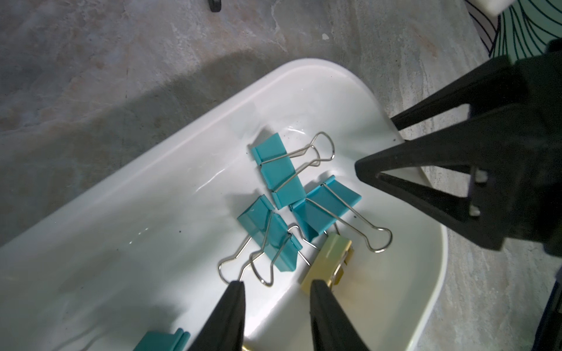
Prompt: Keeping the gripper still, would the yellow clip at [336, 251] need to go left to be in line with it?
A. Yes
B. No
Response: A

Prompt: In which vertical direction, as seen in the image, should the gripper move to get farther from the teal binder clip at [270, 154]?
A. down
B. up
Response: A

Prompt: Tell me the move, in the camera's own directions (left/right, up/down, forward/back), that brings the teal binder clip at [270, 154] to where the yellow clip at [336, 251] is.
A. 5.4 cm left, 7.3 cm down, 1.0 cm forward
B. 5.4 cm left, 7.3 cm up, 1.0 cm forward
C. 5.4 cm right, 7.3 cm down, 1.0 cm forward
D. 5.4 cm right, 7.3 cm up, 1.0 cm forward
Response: C

